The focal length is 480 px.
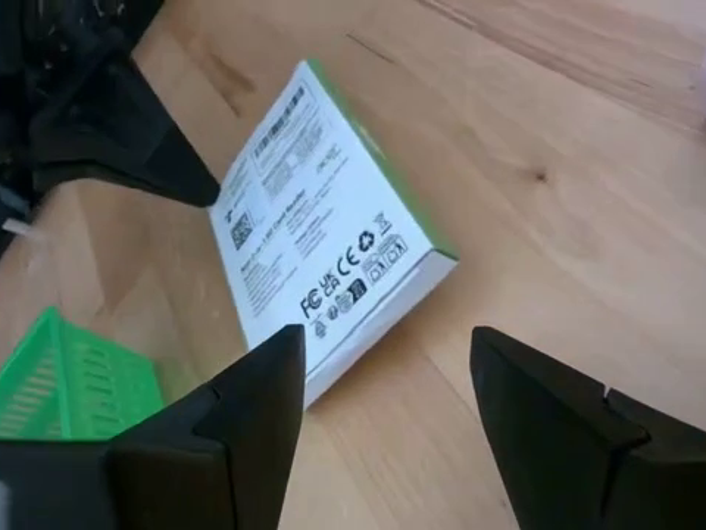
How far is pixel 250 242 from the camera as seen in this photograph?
0.203 m

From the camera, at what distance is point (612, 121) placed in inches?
5.65

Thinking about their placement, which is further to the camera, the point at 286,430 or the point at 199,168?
the point at 199,168

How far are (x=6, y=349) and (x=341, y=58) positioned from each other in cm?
34.5

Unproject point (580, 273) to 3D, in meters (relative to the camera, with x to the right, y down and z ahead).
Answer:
(0.064, 0.002, 0.136)

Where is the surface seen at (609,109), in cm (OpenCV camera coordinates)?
(7.7, -4.6, 14.5)

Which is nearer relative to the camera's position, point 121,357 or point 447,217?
point 447,217

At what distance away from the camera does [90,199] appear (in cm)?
35.3

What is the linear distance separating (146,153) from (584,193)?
0.585 ft

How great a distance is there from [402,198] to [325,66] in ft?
0.352

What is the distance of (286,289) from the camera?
18.1 centimetres

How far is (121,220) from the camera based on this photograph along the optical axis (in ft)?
1.020

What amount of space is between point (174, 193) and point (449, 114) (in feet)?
0.436

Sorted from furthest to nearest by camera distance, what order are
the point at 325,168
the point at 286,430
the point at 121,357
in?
the point at 121,357 > the point at 325,168 > the point at 286,430

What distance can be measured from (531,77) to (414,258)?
0.076 m

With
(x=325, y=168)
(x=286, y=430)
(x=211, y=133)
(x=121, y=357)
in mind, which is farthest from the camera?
(x=211, y=133)

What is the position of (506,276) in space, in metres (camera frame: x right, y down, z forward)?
(0.047, 0.003, 0.147)

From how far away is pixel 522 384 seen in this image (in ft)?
0.271

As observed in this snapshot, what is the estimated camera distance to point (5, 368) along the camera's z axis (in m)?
0.215

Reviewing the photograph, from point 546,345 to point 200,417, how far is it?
0.338ft

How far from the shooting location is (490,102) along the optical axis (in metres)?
0.170

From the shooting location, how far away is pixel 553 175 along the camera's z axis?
0.149m

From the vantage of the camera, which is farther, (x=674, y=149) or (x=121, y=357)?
(x=121, y=357)
